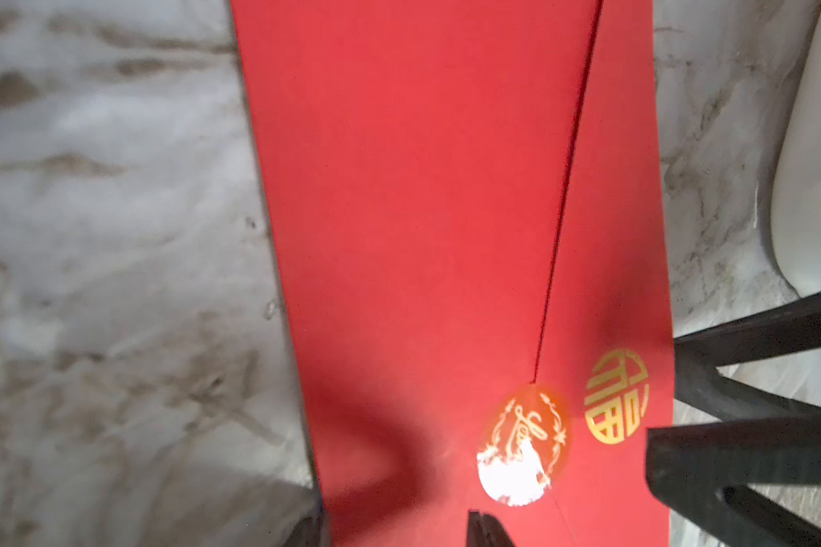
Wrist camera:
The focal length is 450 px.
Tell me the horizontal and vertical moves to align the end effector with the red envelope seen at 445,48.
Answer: 0.4 inches right, 3.4 inches up
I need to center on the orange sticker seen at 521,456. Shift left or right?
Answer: Right
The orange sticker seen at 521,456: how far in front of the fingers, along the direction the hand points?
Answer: 0.9 inches
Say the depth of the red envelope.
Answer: 3.7 inches
